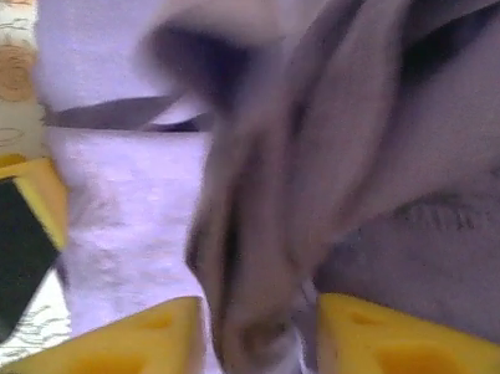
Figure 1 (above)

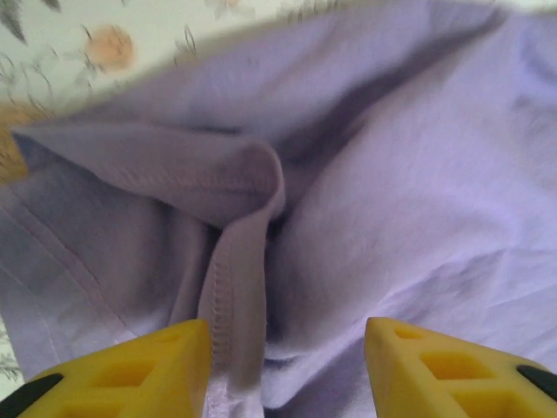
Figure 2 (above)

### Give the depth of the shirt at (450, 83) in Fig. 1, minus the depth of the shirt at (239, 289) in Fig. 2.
3.4 centimeters.

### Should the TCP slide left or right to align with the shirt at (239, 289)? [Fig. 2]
Left.

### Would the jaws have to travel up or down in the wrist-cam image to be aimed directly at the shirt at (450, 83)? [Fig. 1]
Up.

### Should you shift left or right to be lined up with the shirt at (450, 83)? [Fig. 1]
Right.

